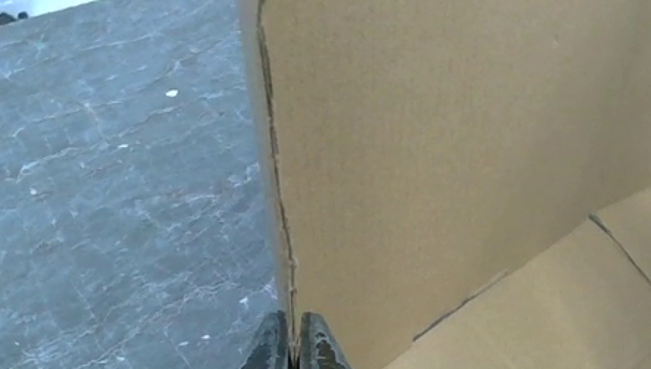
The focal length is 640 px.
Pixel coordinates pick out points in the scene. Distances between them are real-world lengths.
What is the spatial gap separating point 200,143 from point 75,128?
87mm

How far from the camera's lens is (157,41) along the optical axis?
18.55 inches

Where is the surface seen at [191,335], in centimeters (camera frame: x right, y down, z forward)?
(-6.4, 7.2, 29.4)

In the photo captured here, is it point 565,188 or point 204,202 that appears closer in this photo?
point 565,188

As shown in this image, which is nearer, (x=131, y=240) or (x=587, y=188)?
(x=587, y=188)

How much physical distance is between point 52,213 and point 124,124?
0.080m

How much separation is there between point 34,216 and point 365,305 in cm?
21.8

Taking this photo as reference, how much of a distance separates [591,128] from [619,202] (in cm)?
6.9

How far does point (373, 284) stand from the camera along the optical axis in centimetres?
23.2

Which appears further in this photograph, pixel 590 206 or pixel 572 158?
pixel 590 206

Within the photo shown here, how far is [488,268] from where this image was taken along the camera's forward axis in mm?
283

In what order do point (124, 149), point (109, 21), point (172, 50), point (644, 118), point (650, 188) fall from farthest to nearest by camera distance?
point (109, 21), point (172, 50), point (124, 149), point (650, 188), point (644, 118)

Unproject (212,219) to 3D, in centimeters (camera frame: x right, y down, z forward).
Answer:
(-6.2, 2.0, 34.5)

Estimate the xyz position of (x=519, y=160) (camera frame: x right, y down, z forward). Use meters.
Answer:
(0.076, -0.009, 0.256)

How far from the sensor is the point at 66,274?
1.063 feet

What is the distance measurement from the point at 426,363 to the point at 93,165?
234mm

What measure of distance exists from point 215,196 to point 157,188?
35 millimetres

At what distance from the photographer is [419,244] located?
23.9 cm

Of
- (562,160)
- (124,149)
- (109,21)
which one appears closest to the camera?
(562,160)

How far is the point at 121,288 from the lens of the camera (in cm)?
31.5

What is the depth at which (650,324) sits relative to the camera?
28.2cm

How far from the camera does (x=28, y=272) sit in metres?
0.326

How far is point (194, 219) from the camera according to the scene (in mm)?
346
